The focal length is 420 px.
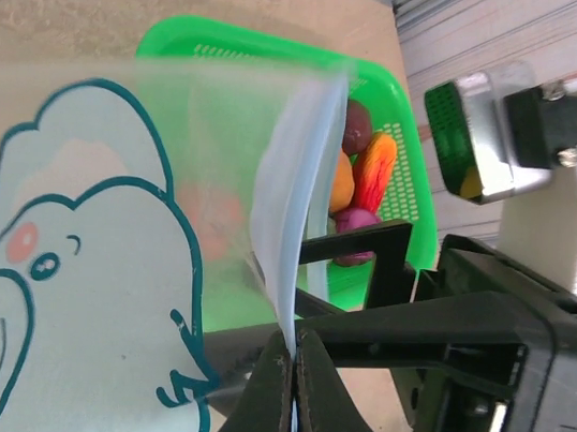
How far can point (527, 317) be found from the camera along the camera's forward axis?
0.100m

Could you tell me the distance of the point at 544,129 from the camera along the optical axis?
0.371 feet

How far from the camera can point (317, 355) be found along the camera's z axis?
0.258 feet

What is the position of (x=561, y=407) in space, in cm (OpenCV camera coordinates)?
(6.2, 4.3, 9.5)

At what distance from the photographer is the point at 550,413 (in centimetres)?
9.5

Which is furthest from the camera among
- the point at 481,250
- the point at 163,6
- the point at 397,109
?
the point at 397,109

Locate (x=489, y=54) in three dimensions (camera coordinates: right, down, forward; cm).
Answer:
(35.2, -28.3, 71.9)

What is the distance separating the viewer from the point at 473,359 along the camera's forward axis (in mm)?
103

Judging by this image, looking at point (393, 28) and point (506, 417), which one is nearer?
point (506, 417)

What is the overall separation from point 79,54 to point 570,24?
2.278 ft

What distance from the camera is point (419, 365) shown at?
0.339 ft

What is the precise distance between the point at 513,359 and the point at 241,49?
342 millimetres

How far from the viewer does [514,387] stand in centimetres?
9.5

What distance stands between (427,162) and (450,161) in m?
0.712

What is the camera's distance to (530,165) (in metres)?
0.123

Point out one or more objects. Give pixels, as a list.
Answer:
- pale blue zipper [289,197]

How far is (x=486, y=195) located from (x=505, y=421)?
2.58 inches

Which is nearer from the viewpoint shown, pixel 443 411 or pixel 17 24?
pixel 443 411
